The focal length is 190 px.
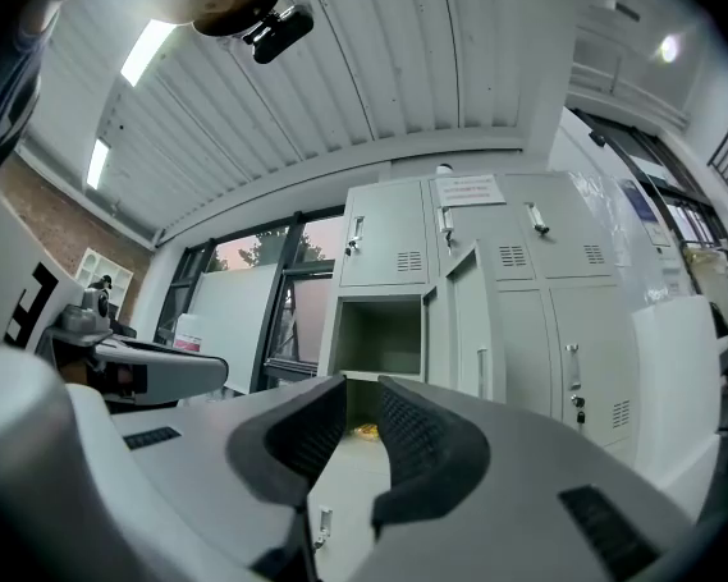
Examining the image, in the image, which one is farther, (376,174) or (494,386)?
(376,174)

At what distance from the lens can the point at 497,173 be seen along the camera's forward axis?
1.801ft

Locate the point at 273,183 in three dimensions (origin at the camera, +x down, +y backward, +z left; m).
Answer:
(-1.095, -1.721, 0.934)

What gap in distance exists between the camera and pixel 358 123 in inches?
49.91

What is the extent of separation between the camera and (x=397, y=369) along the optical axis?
2.650 feet

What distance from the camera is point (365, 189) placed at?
0.707 meters

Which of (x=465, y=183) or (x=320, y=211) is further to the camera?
(x=320, y=211)

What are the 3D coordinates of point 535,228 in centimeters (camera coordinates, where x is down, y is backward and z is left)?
(-17.7, -43.5, -49.6)

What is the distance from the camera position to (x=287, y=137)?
4.518 ft

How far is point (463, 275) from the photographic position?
0.305m

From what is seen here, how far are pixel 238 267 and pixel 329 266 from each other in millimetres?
1334

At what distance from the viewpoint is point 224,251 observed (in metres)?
2.326

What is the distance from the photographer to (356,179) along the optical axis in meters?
1.493

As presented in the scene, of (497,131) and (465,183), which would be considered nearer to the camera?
(465,183)

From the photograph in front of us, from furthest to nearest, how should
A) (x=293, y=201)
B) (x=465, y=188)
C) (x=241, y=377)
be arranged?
1. (x=293, y=201)
2. (x=241, y=377)
3. (x=465, y=188)

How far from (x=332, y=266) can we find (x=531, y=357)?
4.370 feet

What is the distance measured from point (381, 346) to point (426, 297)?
0.455 m

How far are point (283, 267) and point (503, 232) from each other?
5.302ft

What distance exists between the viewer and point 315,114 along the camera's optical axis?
119.9 centimetres

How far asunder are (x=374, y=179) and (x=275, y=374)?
172.9 centimetres

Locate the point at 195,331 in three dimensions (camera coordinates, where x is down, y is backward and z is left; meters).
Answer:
(0.305, -1.131, 1.215)

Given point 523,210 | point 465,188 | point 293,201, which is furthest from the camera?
point 293,201

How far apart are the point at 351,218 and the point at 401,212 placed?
180 millimetres
